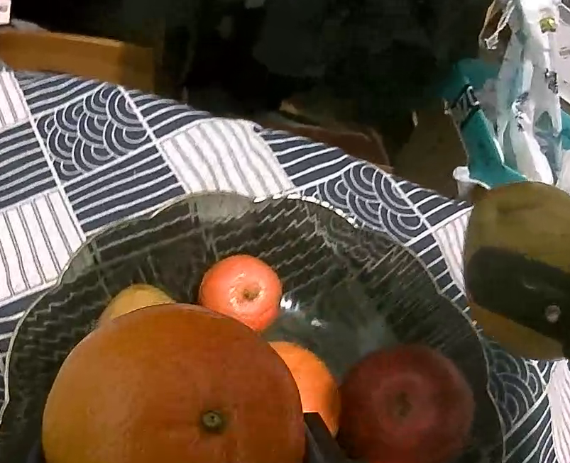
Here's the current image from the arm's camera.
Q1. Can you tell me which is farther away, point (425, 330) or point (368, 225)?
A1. Point (368, 225) is farther.

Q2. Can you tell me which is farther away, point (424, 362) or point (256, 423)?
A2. Point (424, 362) is farther.

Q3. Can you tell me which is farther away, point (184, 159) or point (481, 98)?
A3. Point (481, 98) is farther.

